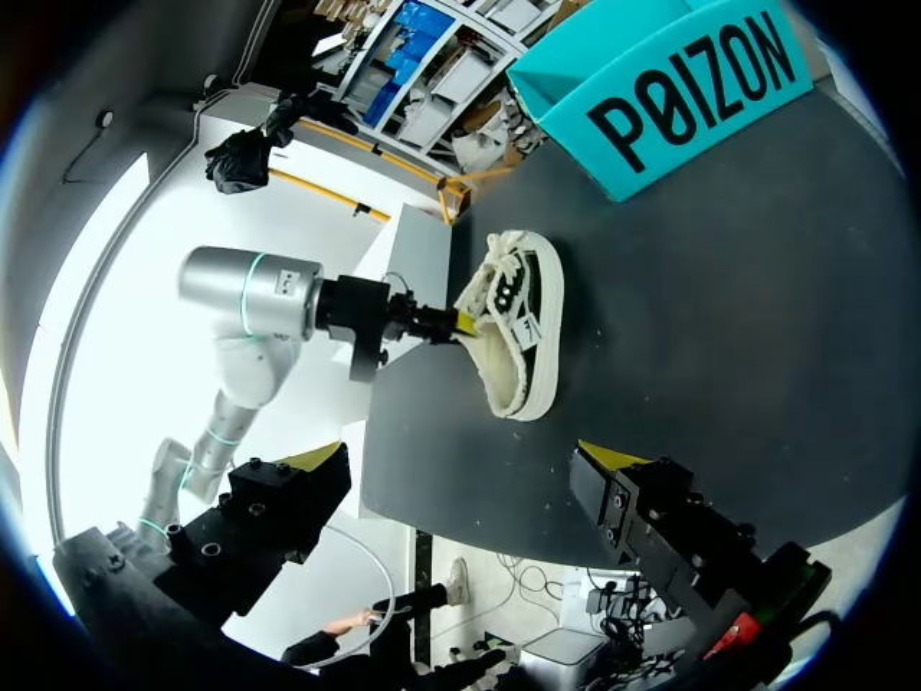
Operator: What would you say the width of the shoe at column 513, row 295 is?
Robot: Around 0.103 meters
Operator: Compute the depth of the shoe at column 513, row 295 in camera coordinates.
Robot: Around 0.342 meters
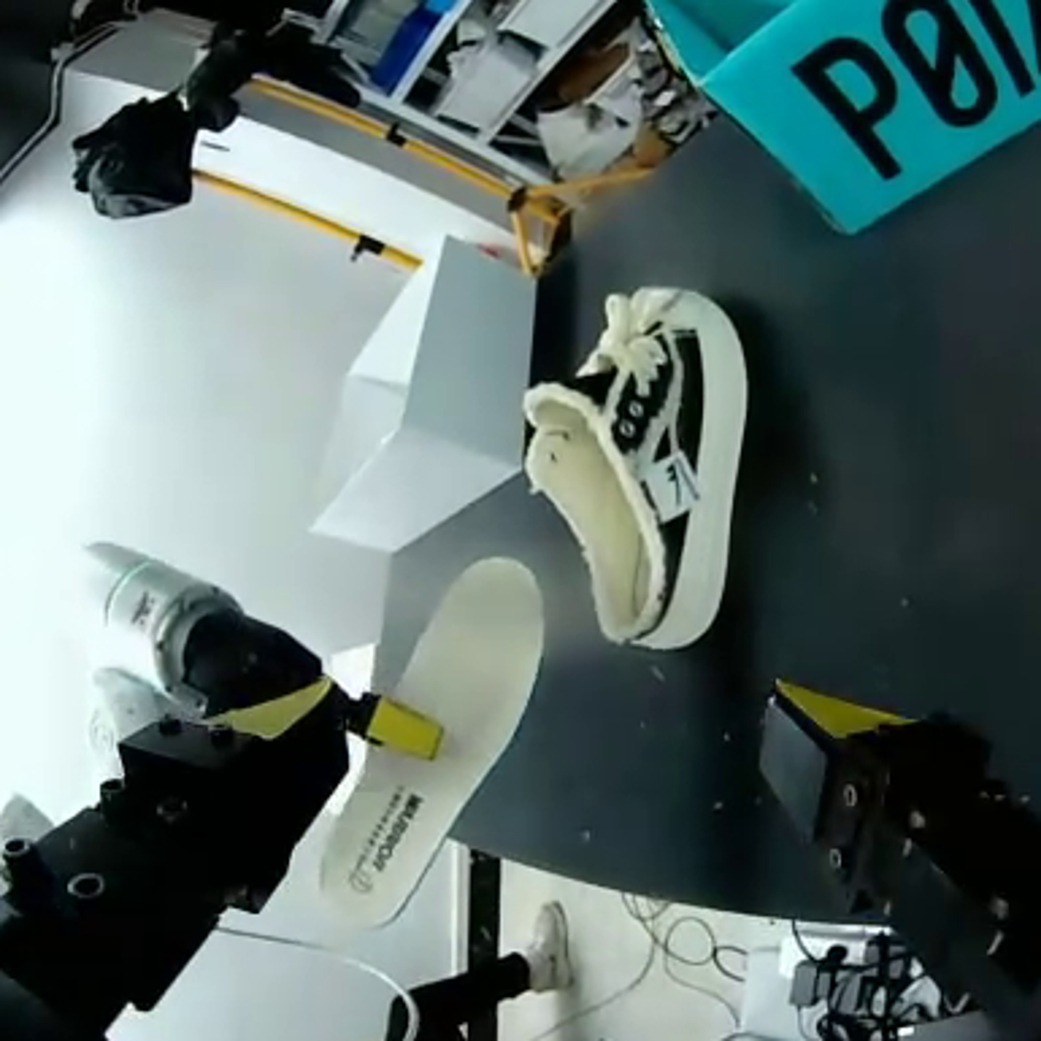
Operator: Compute the depth of the shoe at column 636, row 442 in camera coordinates.
Robot: Around 0.327 meters
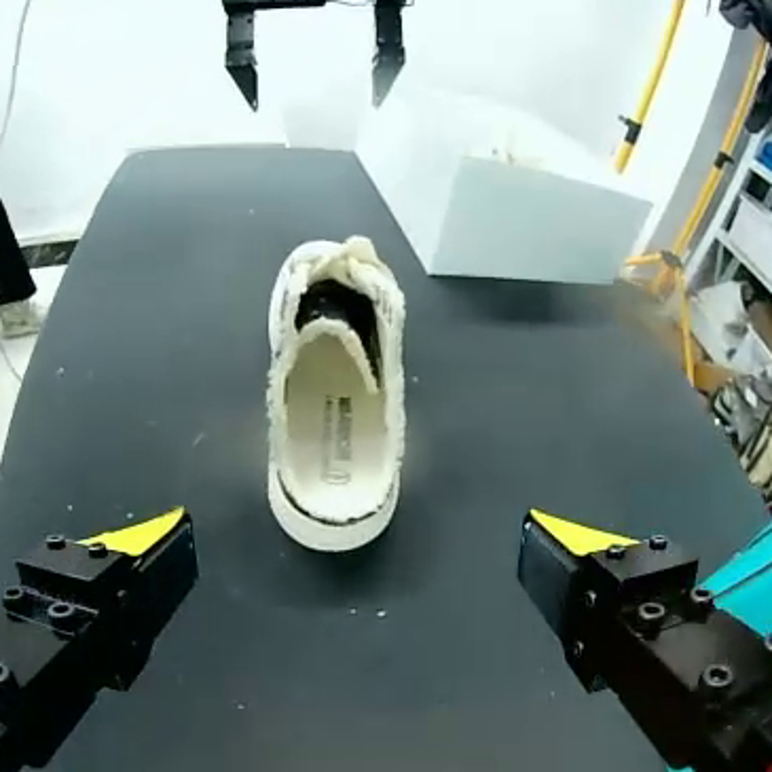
Operator: Compute the depth of the shoe at column 339, row 305 in camera coordinates.
Robot: Around 0.292 meters
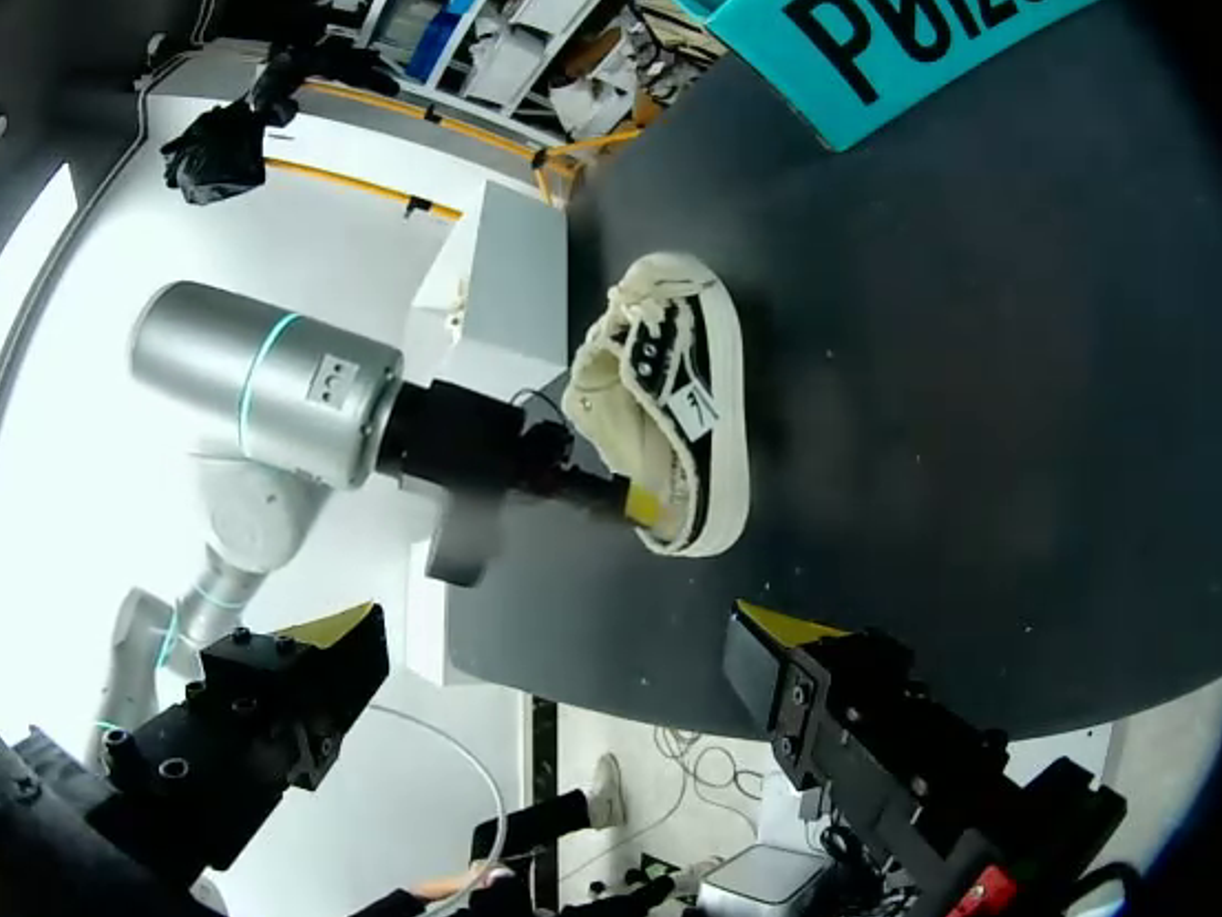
Operator: Compute the depth of the shoe at column 652, row 394 in camera coordinates.
Robot: Around 0.296 meters
